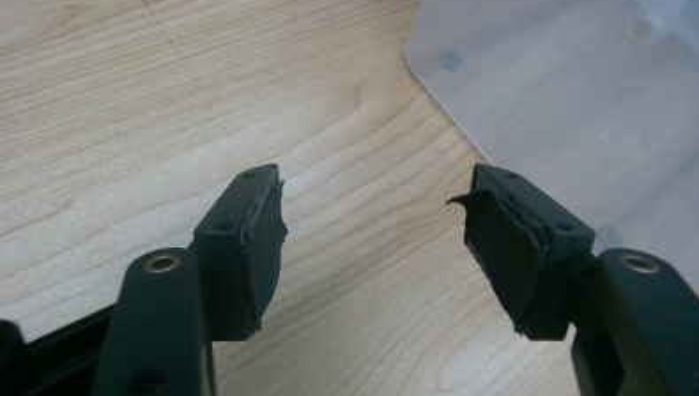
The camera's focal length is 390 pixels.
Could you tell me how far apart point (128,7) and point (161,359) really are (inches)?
7.6
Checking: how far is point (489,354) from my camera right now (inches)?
5.9
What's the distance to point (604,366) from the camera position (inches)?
2.6
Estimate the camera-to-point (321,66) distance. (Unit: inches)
7.6
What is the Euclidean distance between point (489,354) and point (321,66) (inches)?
6.0
